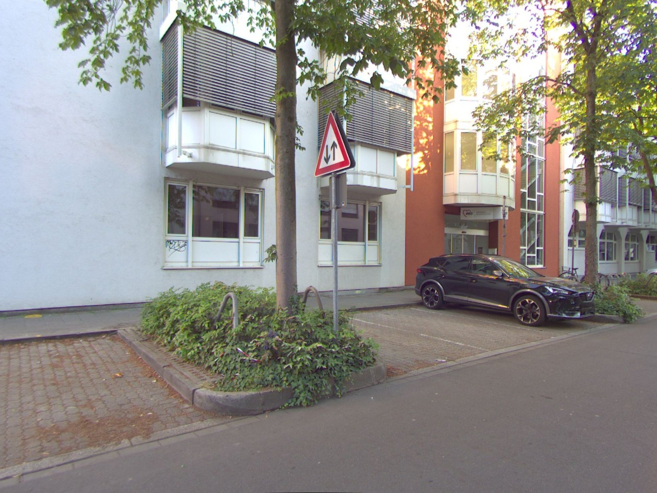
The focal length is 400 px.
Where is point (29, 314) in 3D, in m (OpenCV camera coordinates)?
(-5.91, 1.29, 7.81)

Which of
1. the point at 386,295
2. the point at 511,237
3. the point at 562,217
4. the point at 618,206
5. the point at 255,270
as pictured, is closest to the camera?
the point at 255,270

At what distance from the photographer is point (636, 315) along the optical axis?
10577 millimetres

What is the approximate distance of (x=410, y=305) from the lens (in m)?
11.4

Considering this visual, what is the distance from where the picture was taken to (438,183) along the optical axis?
16.8m

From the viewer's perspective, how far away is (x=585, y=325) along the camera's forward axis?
9.09 metres

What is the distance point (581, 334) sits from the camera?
8.02 m

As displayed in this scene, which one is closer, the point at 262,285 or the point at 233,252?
the point at 262,285

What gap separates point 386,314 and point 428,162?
8606 millimetres

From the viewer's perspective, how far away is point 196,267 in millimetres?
10173

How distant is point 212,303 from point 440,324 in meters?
5.01

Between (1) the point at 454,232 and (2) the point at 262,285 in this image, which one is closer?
(2) the point at 262,285

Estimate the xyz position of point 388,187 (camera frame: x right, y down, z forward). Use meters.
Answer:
(1.94, -1.84, 13.12)

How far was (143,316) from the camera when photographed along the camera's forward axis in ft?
20.9

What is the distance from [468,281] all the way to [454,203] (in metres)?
7.70

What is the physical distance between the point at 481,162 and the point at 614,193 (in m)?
12.4

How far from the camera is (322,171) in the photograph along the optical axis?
5286 millimetres

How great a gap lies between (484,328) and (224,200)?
936cm

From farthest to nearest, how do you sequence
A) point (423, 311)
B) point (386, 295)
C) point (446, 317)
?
point (386, 295)
point (423, 311)
point (446, 317)

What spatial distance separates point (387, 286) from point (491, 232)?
7933mm

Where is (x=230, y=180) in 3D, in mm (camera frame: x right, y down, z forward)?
(-2624, -1706, 10753)

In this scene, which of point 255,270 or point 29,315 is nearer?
point 29,315

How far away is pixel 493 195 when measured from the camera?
55.0 feet
